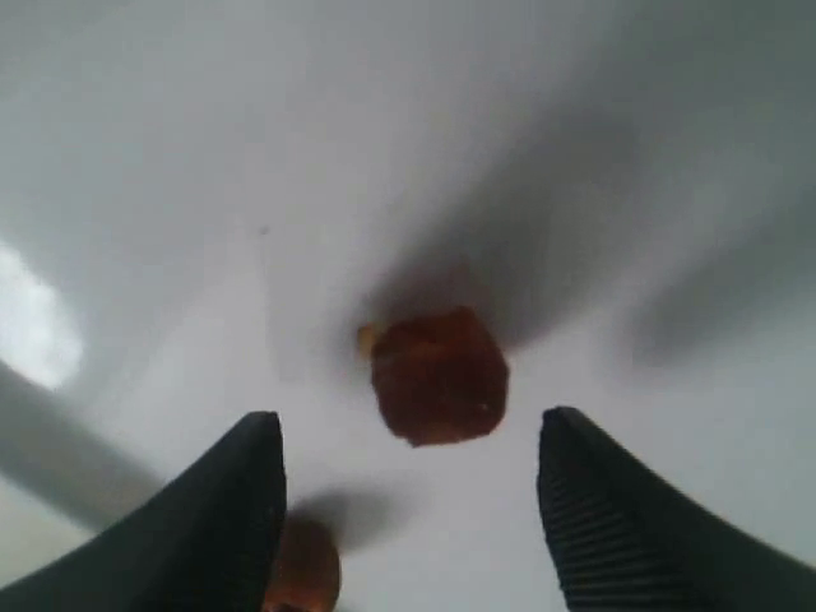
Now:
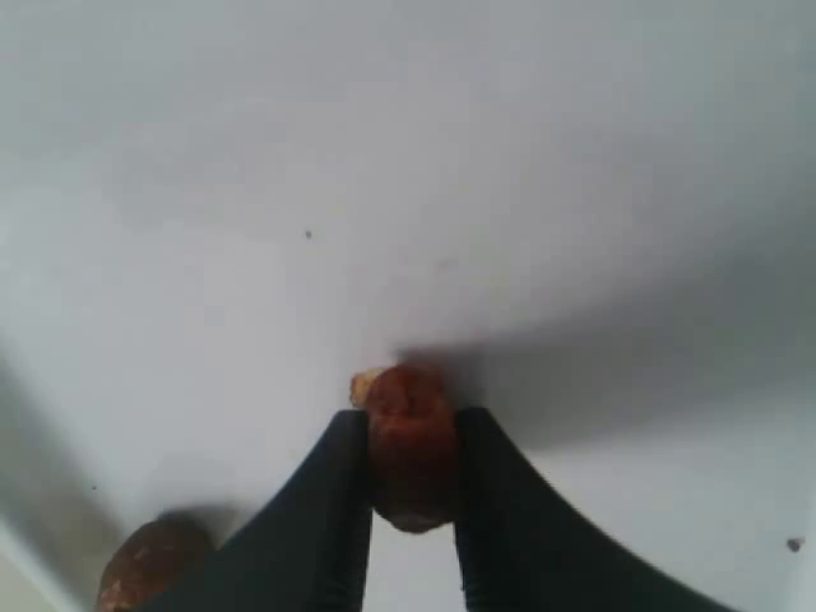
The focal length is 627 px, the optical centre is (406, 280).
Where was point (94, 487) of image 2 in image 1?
hidden
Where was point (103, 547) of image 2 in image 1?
hidden
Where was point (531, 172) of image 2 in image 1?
[440, 80]
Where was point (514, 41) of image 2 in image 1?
out of view
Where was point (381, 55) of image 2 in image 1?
[252, 34]
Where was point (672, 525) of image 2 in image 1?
[788, 378]
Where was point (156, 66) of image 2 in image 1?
[89, 127]
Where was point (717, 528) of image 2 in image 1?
out of view
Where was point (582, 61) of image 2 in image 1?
out of view
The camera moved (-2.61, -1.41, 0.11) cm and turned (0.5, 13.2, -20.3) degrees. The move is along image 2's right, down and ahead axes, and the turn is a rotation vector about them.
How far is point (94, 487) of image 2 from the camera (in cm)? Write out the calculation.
Same point in image 1: hidden, so can't triangulate
Depth by eye ≈ 13.9 cm
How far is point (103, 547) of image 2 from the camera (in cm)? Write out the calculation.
Same point in image 1: hidden, so can't triangulate
Depth by eye ≈ 15.0 cm
